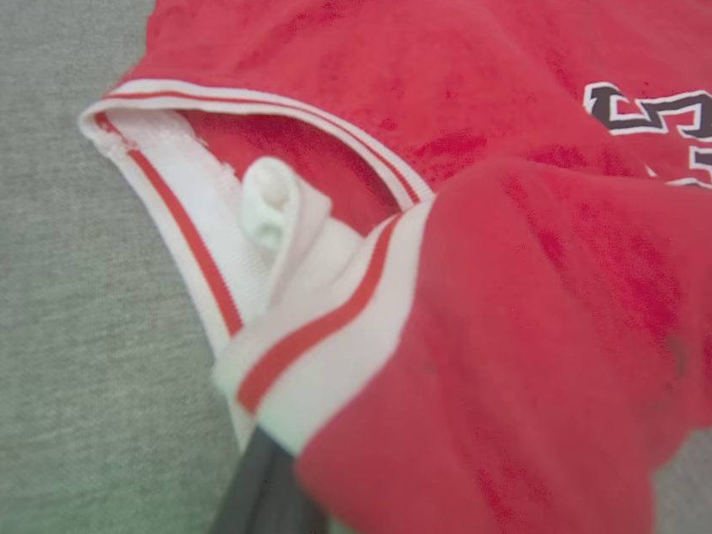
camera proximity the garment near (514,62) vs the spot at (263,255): the spot at (263,255)
